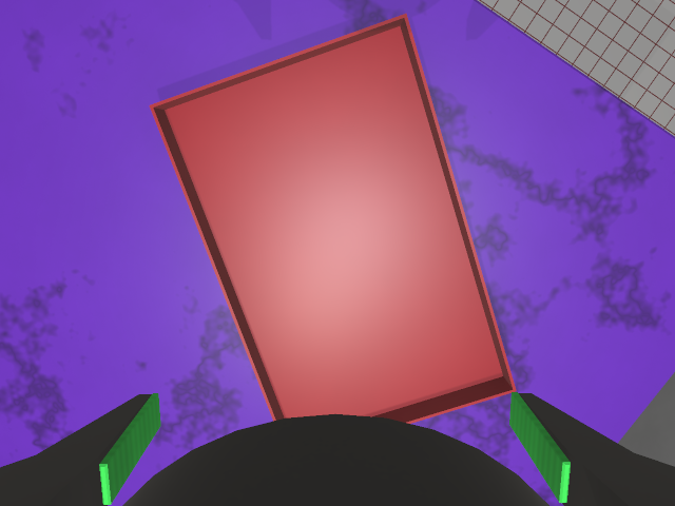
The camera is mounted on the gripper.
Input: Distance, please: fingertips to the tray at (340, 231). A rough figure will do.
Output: 249 millimeters
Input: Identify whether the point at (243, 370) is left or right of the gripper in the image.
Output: Left
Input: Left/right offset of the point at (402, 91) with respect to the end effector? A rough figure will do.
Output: Right 45 millimeters
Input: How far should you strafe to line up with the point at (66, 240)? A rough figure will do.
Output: Left 193 millimeters
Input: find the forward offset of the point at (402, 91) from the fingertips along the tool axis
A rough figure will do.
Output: 248 millimeters
